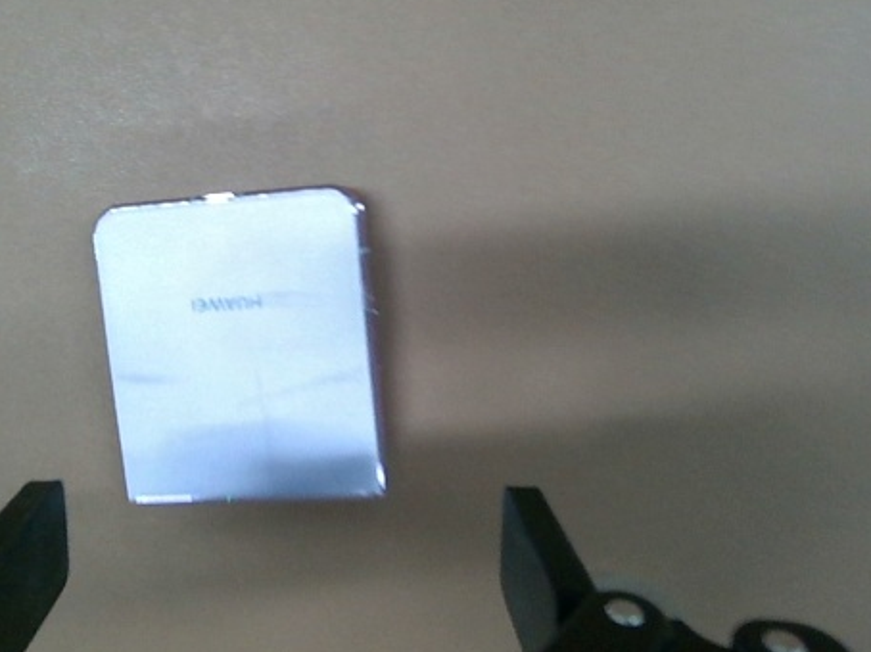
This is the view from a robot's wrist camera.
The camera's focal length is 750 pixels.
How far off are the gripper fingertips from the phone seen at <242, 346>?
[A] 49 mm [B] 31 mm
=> A
